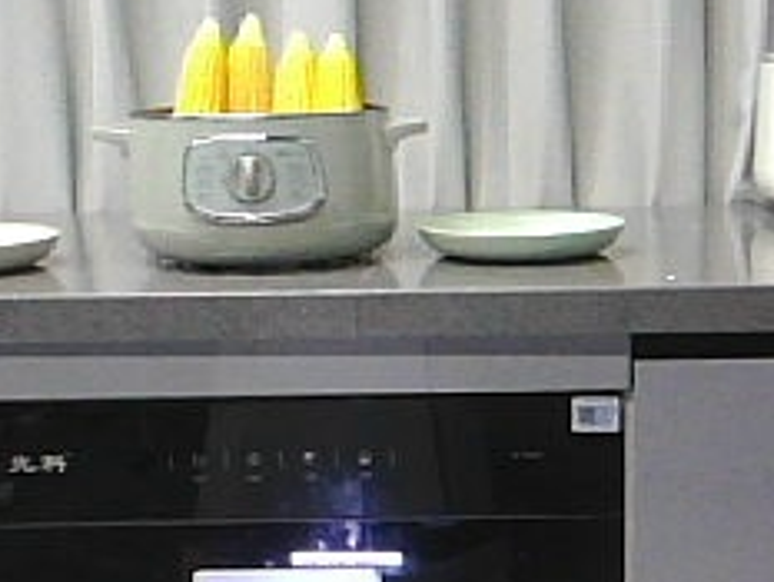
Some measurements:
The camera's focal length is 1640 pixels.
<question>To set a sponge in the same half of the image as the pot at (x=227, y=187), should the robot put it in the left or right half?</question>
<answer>left</answer>
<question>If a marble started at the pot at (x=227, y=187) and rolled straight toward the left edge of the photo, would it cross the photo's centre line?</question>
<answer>no</answer>
